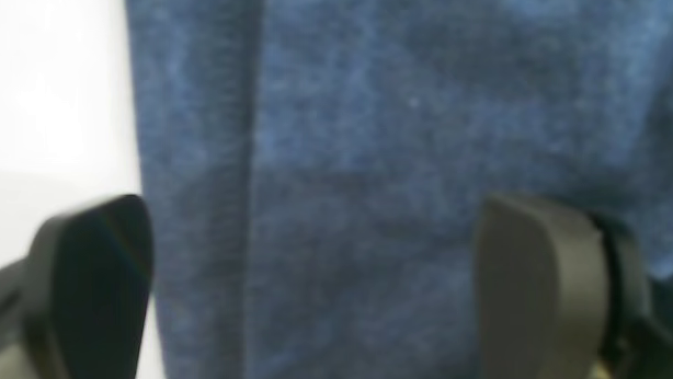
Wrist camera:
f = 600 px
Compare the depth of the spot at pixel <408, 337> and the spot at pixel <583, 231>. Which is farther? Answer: spot at pixel <408, 337>
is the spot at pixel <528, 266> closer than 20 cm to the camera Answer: yes
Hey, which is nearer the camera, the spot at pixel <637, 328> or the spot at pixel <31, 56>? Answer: spot at pixel <637, 328>
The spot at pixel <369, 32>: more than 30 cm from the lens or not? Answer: no
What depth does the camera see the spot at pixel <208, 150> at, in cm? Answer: 12
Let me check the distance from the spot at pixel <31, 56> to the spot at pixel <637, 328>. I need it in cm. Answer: 11
